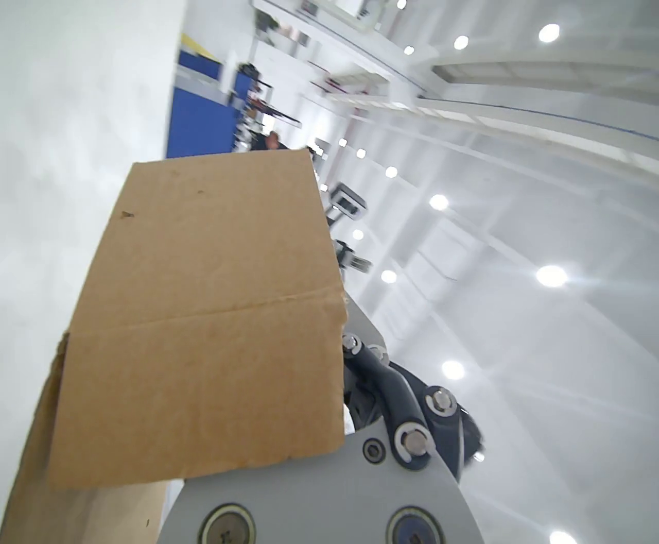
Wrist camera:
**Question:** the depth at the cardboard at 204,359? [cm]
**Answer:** The distance from the camera to the cardboard at 204,359 is 5.9 centimetres.

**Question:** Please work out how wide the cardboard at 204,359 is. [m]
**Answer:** Edge to edge, the cardboard at 204,359 spans 0.072 metres.

